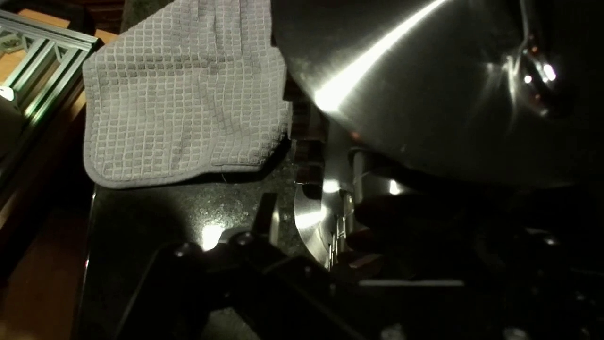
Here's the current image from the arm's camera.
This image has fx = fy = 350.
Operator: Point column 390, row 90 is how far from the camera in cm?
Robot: approx. 12.7 cm
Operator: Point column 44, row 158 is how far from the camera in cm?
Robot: approx. 62.2 cm
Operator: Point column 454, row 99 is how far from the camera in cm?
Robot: approx. 12.3 cm
